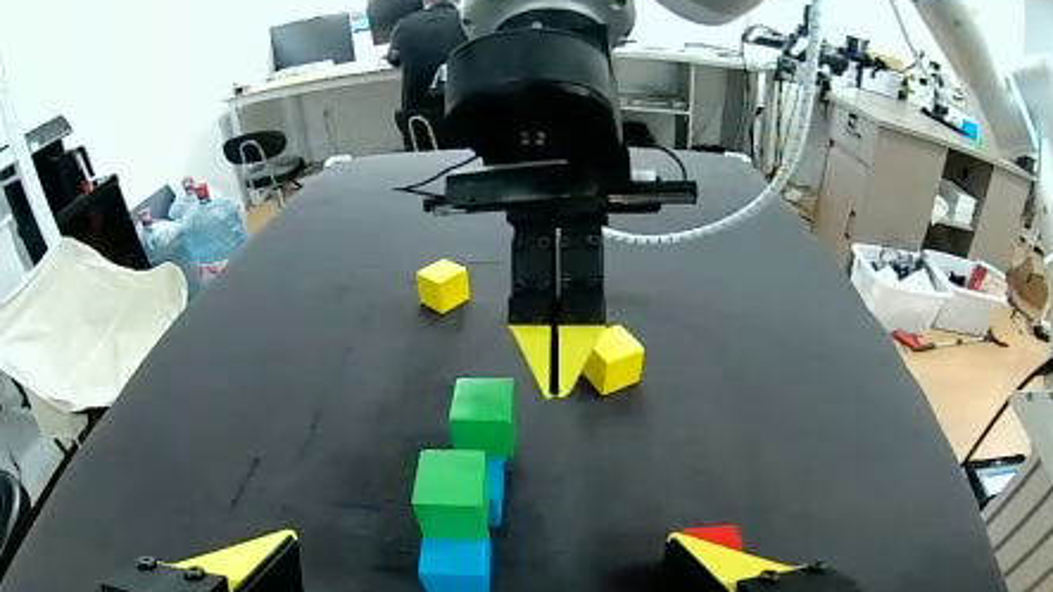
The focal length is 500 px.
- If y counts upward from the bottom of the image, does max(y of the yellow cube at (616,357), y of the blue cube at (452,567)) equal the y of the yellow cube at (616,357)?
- Yes
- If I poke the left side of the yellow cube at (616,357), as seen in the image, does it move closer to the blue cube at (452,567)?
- No
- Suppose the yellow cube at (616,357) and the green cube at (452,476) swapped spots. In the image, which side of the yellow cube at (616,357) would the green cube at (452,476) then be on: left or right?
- Right
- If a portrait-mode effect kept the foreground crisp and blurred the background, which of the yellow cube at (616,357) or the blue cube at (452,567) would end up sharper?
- The blue cube
